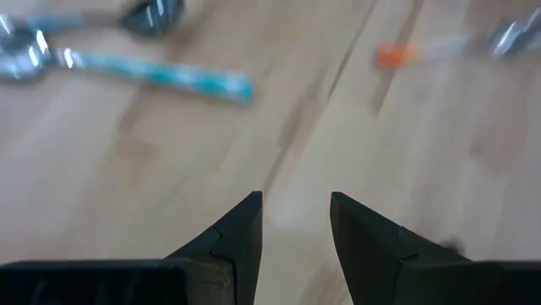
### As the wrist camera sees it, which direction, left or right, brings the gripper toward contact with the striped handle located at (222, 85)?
Left

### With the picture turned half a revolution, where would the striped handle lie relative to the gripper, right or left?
Right

